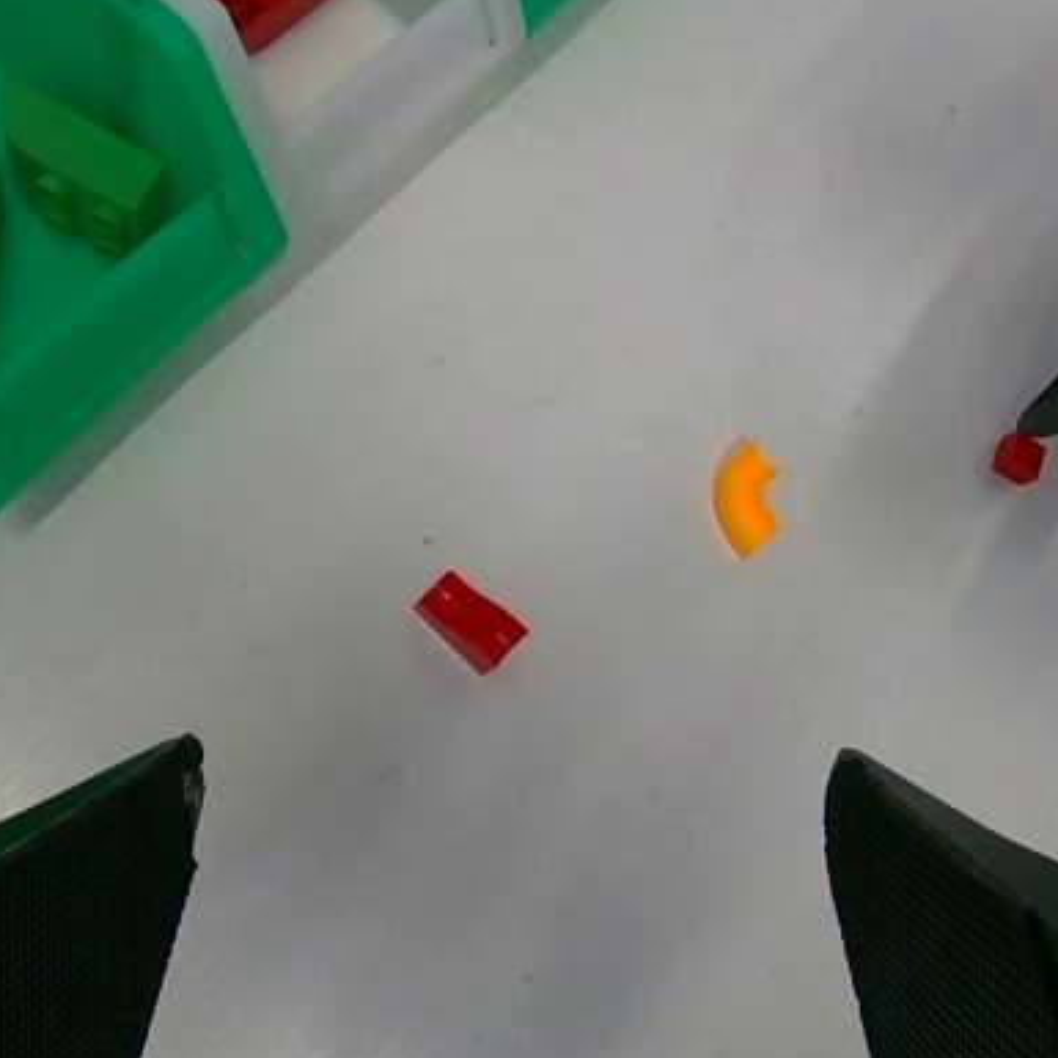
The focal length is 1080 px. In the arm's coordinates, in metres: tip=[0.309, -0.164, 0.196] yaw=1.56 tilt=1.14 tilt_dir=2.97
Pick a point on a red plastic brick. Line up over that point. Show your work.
Red plastic brick: at (479, 630)
Going straight down, the gripper lands at: (333, 835)
Gap right in the image ≈ 0.040 m
Gap up in the image ≈ 0.063 m
Image right, in the arm's axes = (cos(yaw), sin(yaw)) = (cos(1.56), sin(1.56)) = (0.011, 1.000)
Image up, in the arm's axes = (-sin(yaw), cos(yaw)) = (-1.000, 0.011)
Move = gap right × image right + gap up × image up = 0.040 × (0.011, 1.000) + 0.063 × (-1.000, 0.011) = (-0.063, 0.041) m
Target = tip + move = (0.309, -0.164) + (-0.063, 0.041) = (0.246, -0.123) m
Length of the move = √((-0.063)² + 0.041²) = 0.075 m
Lined up before moving (within 0.02 m)? 0.075 ≥ 0.02, so no
